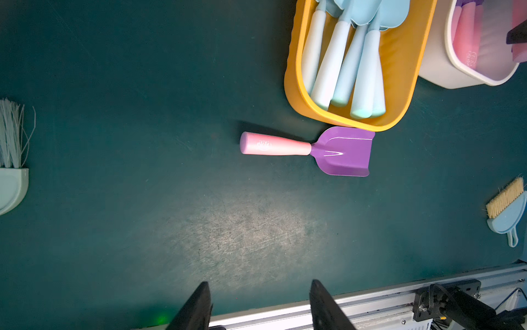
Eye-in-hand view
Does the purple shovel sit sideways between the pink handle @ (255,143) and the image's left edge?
no

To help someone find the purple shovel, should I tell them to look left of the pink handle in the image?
no

